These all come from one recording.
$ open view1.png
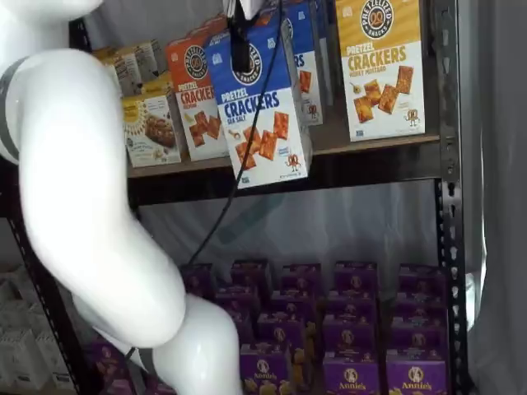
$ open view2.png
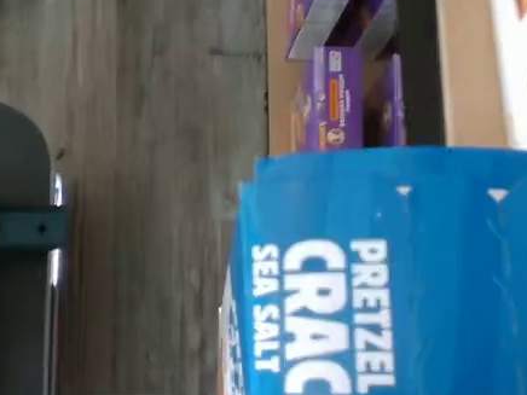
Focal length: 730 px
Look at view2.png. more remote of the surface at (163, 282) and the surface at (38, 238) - the surface at (163, 282)
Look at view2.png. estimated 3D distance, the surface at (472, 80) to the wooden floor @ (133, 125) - 77.8 centimetres
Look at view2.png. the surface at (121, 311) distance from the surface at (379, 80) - 47.7 centimetres
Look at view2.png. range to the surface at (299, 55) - 104.8 centimetres
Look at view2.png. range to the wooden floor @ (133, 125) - 109.2 centimetres
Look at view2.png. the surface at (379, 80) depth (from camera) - 93.5 centimetres
